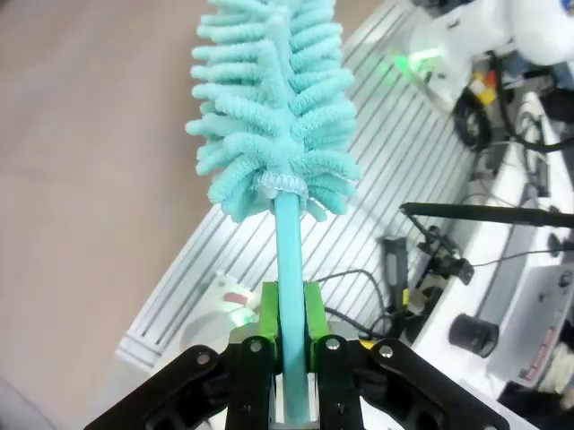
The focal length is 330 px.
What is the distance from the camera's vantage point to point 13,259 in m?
0.305

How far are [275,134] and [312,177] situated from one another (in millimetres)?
24

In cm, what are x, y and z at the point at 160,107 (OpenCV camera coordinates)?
(-15.8, -14.0, 36.7)

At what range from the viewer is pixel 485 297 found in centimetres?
69.2

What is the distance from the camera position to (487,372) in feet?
2.417

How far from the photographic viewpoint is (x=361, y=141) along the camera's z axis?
0.644m

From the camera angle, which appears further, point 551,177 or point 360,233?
point 551,177

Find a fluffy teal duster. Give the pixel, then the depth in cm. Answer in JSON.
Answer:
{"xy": [273, 99], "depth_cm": 11.6}

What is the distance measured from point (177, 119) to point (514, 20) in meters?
0.595

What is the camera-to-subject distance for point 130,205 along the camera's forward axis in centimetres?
36.4

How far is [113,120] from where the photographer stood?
346 mm

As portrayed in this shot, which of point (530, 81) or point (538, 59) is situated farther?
point (530, 81)

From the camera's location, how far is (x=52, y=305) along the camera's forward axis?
0.331 m

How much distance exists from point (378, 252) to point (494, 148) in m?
0.469

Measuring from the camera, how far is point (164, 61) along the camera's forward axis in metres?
0.362

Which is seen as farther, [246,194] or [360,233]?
[360,233]

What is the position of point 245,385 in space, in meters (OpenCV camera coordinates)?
(-0.012, 0.047, 0.084)

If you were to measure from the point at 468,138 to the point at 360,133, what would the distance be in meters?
0.363
